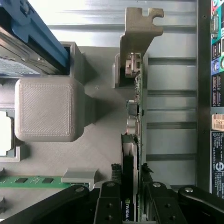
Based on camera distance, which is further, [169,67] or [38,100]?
[169,67]

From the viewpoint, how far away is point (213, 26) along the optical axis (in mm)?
195

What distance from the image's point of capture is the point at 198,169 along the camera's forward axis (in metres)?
0.212

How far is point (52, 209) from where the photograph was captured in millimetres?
82

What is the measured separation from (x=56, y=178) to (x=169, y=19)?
0.774 feet

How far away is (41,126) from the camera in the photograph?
3.22 inches

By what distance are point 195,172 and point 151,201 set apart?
0.158m

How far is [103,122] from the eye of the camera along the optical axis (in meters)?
0.222

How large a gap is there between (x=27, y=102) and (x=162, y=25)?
202mm

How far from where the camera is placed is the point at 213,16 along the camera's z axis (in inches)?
7.77

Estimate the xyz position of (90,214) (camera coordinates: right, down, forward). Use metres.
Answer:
(-0.011, 0.054, 0.096)

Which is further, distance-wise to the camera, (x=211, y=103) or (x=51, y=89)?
(x=211, y=103)

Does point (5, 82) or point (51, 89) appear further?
point (5, 82)

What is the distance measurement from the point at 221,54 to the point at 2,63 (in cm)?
20.6

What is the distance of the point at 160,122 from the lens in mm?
226

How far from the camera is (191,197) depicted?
3.53 inches

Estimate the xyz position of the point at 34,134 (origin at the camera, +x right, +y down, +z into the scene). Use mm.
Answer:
(-34, 10, 82)
